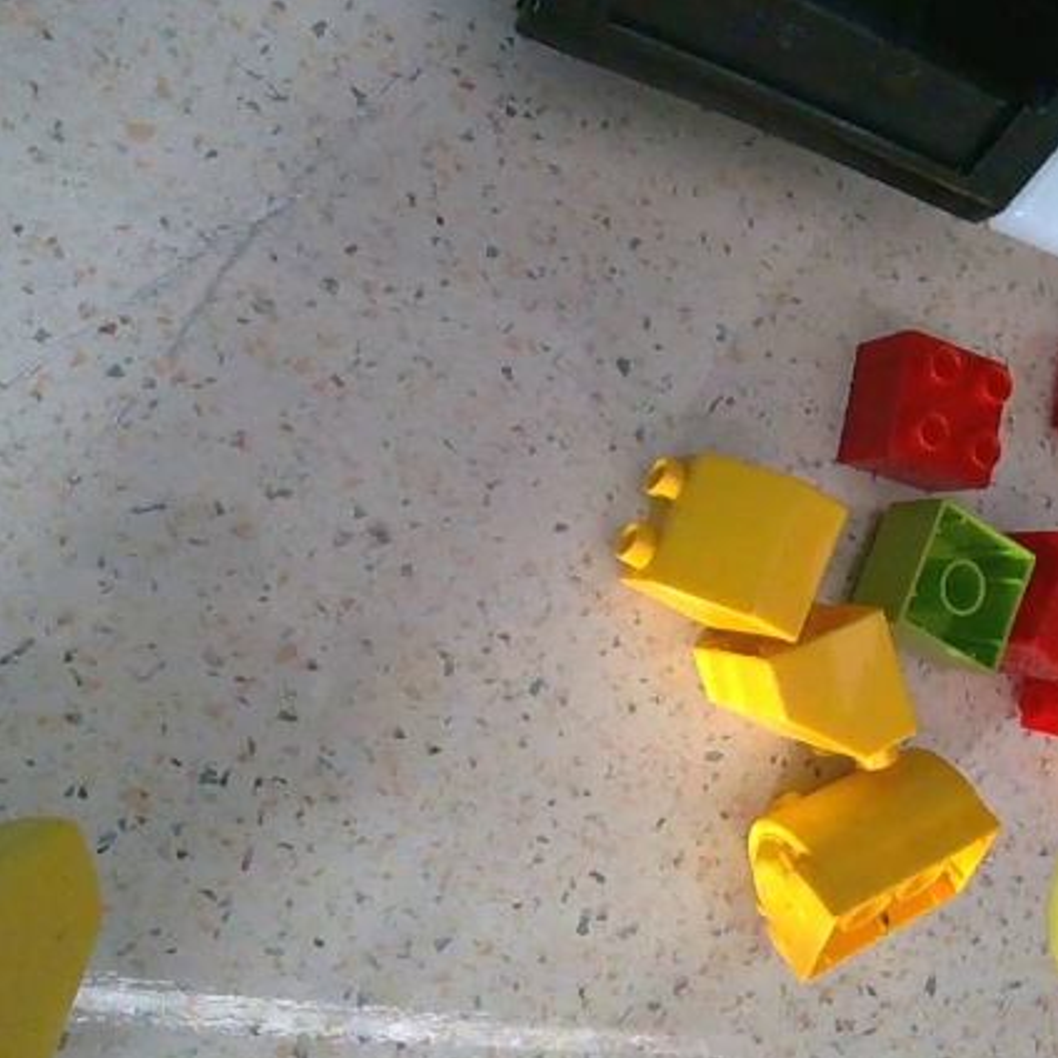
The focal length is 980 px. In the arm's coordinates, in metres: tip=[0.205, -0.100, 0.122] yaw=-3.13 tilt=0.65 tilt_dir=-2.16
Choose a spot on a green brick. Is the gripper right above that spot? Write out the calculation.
Green brick: pixel (946, 577)
Spot straight below the gripper: (355, 709)
Gap right in the picture ~ 0.137 m
Gap up in the picture ~ 0.026 m
Picture right, in the arm's axes = (cos(yaw), sin(yaw)) = (cos(-3.13), sin(-3.13)) = (-1.000, -0.012)
Picture up, in the arm's axes = (-sin(yaw), cos(yaw)) = (0.012, -1.000)
Move = gap right * picture right + gap up * picture up = 0.137 * (-1.000, -0.012) + 0.026 * (0.012, -1.000) = (-0.137, -0.028) m
New position = tip + move = (0.205, -0.100) + (-0.137, -0.028) = (0.068, -0.128) m
Distance to move = sqrt((-0.137)**2 + (-0.028)**2) = 0.140 m
Lined up (within 0.02 m)? 0.140 >= 0.02, so no
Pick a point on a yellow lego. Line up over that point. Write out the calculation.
Yellow lego: pixel (859, 854)
Spot straight below the gripper: (355, 709)
Gap right in the picture ~ 0.100 m
Gap up in the picture ~ -0.031 m
Picture right, in the arm's axes = (cos(yaw), sin(yaw)) = (cos(-3.13), sin(-3.13)) = (-1.000, -0.012)
Picture up, in the arm's axes = (-sin(yaw), cos(yaw)) = (0.012, -1.000)
Move = gap right * picture right + gap up * picture up = 0.100 * (-1.000, -0.012) + (-0.031) * (0.012, -1.000) = (-0.100, 0.030) m
New position = tip + move = (0.205, -0.100) + (-0.100, 0.030) = (0.105, -0.070) m
Distance to move = sqrt((-0.100)**2 + 0.030**2) = 0.104 m
Lined up before the move (within 0.02 m)? 0.104 >= 0.02, so no
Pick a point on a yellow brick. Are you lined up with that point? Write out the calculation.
Yellow brick: pixel (832, 689)
Spot straight below the gripper: (355, 709)
Gap right in the picture ~ 0.092 m
Gap up in the picture ~ 0.003 m
Picture right, in the arm's axes = (cos(yaw), sin(yaw)) = (cos(-3.13), sin(-3.13)) = (-1.000, -0.012)
Picture up, in the arm's axes = (-sin(yaw), cos(yaw)) = (0.012, -1.000)
Move = gap right * picture right + gap up * picture up = 0.092 * (-1.000, -0.012) + 0.003 * (0.012, -1.000) = (-0.092, -0.004) m
New position = tip + move = (0.205, -0.100) + (-0.092, -0.004) = (0.113, -0.104) m
Distance to move = sqrt((-0.092)**2 + (-0.004)**2) = 0.092 m
Lined up (within 0.02 m)? 0.092 >= 0.02, so no
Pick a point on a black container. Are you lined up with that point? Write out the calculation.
Black container: pixel (931, 53)
Spot straight below the gripper: (355, 709)
Gap right in the picture ~ 0.110 m
Gap up in the picture ~ 0.136 m
Picture right, in the arm's axes = (cos(yaw), sin(yaw)) = (cos(-3.13), sin(-3.13)) = (-1.000, -0.012)
Picture up, in the arm's axes = (-sin(yaw), cos(yaw)) = (0.012, -1.000)
Move = gap right * picture right + gap up * picture up = 0.110 * (-1.000, -0.012) + 0.136 * (0.012, -1.000) = (-0.108, -0.137) m
New position = tip + move = (0.205, -0.100) + (-0.108, -0.137) = (0.097, -0.237) m
Distance to move = sqrt((-0.108)**2 + (-0.137)**2) = 0.174 m
Lined up (within 0.02 m)? 0.174 >= 0.02, so no
